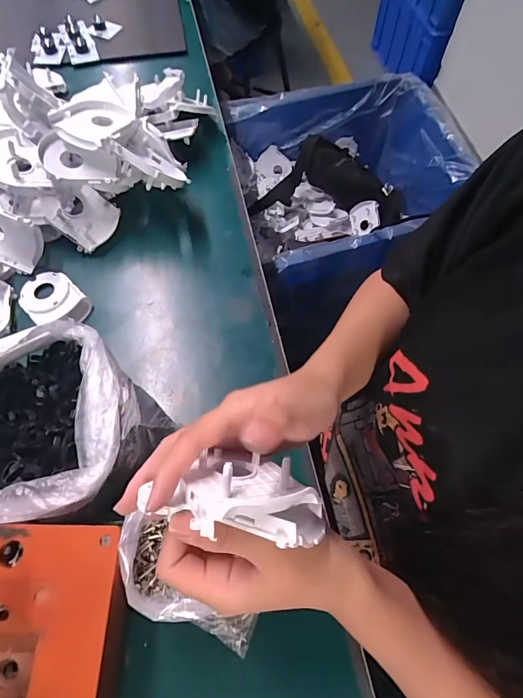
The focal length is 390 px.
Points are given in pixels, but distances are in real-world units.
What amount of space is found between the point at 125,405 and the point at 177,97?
45.0 centimetres

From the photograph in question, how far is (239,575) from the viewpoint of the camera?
8.34 inches

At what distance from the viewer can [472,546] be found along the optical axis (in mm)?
224

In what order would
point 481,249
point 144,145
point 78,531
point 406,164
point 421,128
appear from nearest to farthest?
1. point 481,249
2. point 78,531
3. point 144,145
4. point 421,128
5. point 406,164

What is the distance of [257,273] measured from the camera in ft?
1.54

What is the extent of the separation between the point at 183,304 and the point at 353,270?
1.245 ft

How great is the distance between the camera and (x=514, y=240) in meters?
0.23

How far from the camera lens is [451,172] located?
742 millimetres

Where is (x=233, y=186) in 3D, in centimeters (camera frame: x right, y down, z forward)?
(-3.7, -22.0, 53.0)

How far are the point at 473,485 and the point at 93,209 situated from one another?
467 mm

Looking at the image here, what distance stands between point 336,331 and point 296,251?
36.0 cm

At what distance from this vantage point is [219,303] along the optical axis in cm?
46.0

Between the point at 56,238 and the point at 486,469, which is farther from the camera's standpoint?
the point at 56,238

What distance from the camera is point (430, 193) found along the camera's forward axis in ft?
2.75

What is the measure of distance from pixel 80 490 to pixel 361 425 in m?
0.25

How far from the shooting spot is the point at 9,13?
2.193 feet

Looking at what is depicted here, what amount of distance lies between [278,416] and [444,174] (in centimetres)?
76.1

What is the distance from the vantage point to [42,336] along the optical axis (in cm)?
39.4

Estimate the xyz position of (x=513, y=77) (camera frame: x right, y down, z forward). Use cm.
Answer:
(80.0, -86.2, 124.7)

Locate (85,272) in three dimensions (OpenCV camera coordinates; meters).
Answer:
(-0.211, -0.092, 0.470)

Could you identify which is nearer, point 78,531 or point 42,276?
point 78,531

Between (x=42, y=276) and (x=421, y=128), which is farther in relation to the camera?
(x=421, y=128)

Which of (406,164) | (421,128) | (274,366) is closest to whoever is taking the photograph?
(274,366)
